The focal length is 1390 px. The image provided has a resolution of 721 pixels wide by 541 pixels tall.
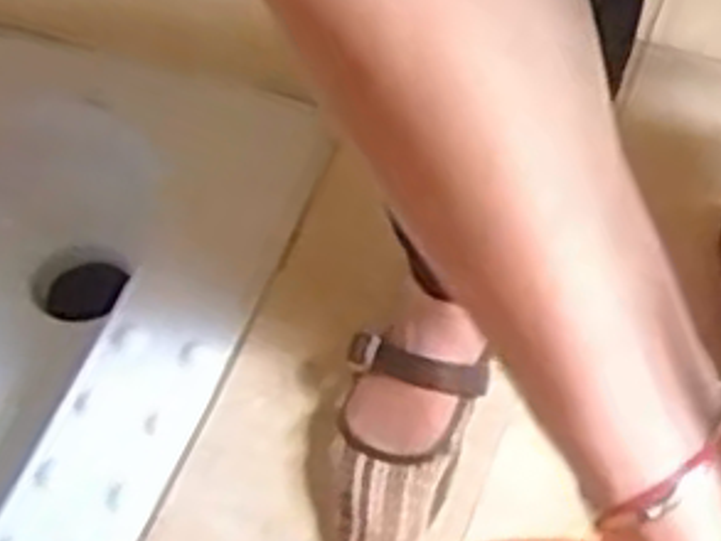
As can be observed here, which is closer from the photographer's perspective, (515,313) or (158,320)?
(515,313)

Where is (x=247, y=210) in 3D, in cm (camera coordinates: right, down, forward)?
(-8.8, -4.8, 111.1)

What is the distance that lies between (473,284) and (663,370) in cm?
6.5

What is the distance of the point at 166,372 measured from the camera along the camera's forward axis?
1.04 m

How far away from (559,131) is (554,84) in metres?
0.01

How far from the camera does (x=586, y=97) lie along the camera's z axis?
35.4cm

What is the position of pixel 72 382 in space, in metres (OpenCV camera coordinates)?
(-0.207, 0.081, 1.025)

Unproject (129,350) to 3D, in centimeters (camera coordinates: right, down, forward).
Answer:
(-17.0, 5.9, 104.4)

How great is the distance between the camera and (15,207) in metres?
1.19

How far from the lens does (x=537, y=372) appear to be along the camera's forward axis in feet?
1.25

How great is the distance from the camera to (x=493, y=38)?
33.1 centimetres

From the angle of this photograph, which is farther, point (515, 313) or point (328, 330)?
point (328, 330)

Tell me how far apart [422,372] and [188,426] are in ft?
0.60

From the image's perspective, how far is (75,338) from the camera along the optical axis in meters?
1.26

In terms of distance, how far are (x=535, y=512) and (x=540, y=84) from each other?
65.1 centimetres

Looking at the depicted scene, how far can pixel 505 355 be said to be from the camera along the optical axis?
38.3cm

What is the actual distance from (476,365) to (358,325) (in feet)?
0.44

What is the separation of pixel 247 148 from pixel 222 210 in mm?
58

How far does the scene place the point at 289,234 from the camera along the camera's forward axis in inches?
43.00

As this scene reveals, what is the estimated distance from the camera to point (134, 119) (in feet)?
3.83
